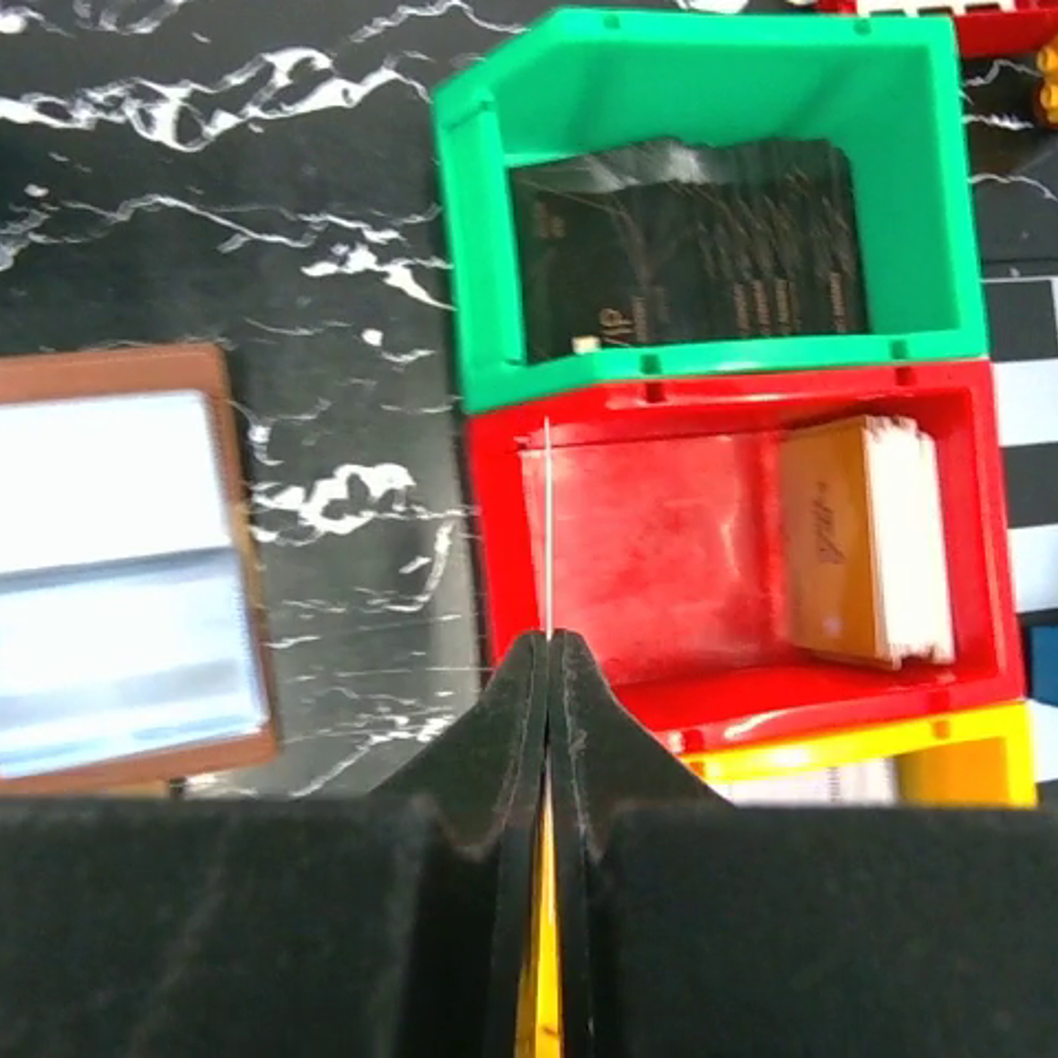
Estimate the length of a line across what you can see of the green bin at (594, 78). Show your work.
Physical span ≈ 18.6 cm
Opposite edges: (445, 218), (967, 163)
Span in the image = √((967 - 445)² + (218 - 163)²) = 525 px
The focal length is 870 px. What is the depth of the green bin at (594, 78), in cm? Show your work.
Depth = focal length · physical span / span in the image = 870 · 18.6 / 525 = 30.8 cm
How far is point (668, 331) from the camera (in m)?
0.341
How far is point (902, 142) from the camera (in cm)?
32.0
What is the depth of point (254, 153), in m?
0.333
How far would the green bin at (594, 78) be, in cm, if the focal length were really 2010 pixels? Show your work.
Depth = focal length · physical span / span in the image = 2010 · 18.6 / 525 = 71.2 cm
